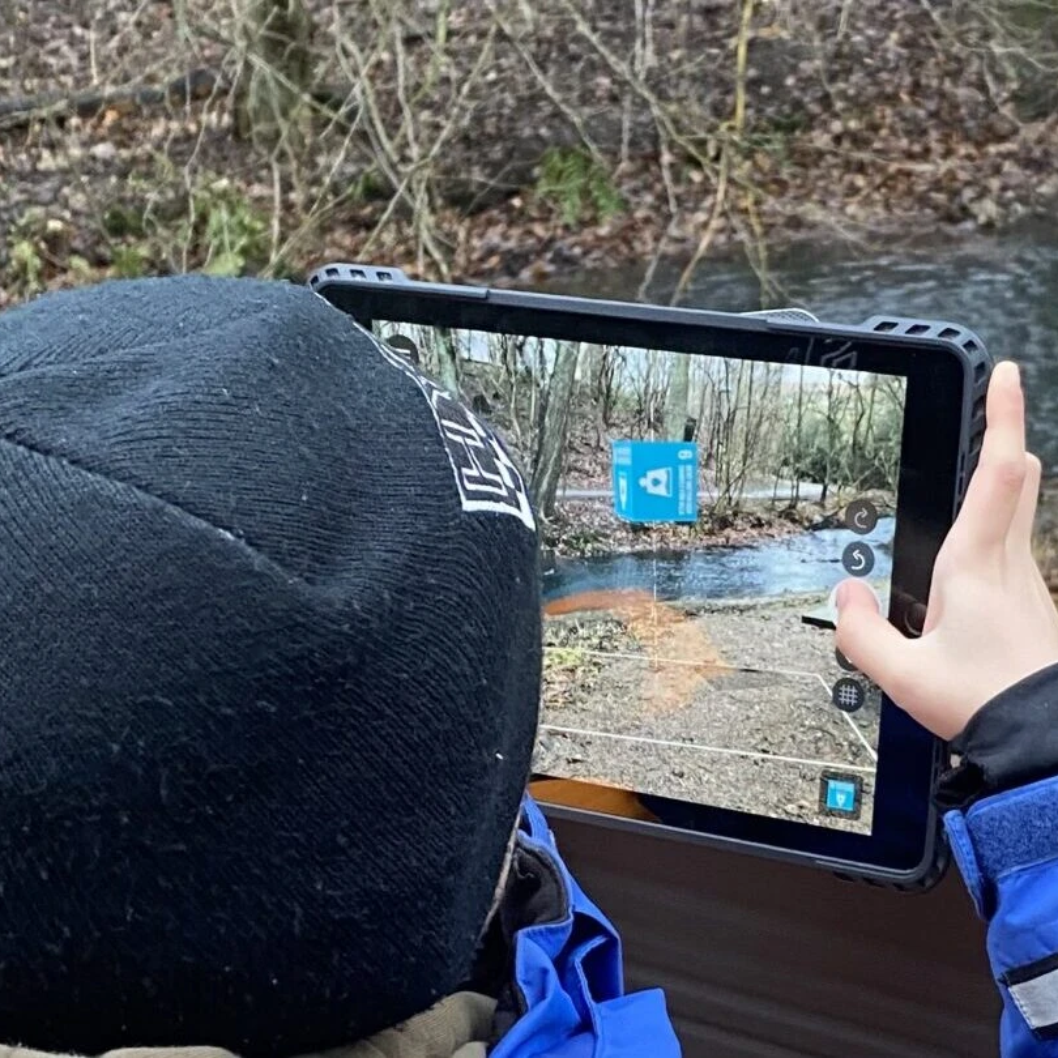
Which has the lower depth value, the black sleeve cuff near (1039, 732) or the tablet near (709, 546)? Return JSON. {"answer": "black sleeve cuff"}
How far away from the viewer does the rugged tablet case near (803, 327) sit? In meters, please. Return JSON. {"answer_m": 0.840}
what's the gap in depth from the surface at (1011, 645) to the surface at (664, 635)
In meters, please. Return JSON. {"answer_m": 0.137}
